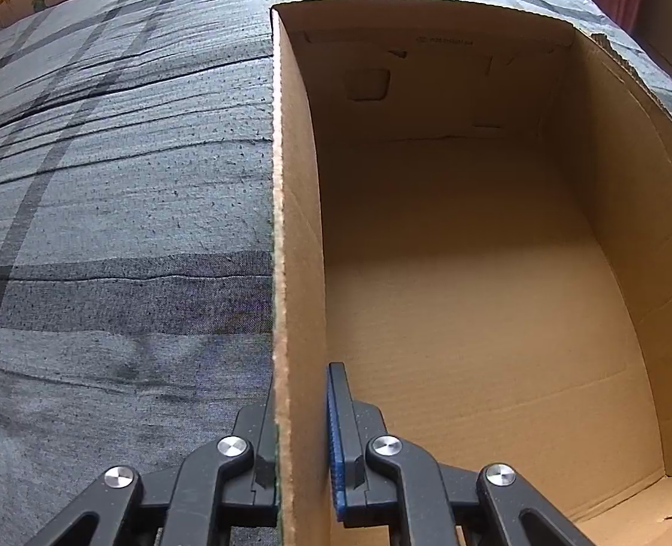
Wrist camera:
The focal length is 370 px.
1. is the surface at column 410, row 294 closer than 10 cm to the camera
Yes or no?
No.
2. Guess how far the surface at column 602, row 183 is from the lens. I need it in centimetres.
Maybe 20.6 cm.
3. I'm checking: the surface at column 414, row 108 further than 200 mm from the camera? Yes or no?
Yes.
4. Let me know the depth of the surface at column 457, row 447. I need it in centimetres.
Roughly 15.9 cm from the viewpoint.
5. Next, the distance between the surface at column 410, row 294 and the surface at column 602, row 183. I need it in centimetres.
It's about 16.8 cm.
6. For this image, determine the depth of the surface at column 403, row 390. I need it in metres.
I'd estimate 0.174 m.
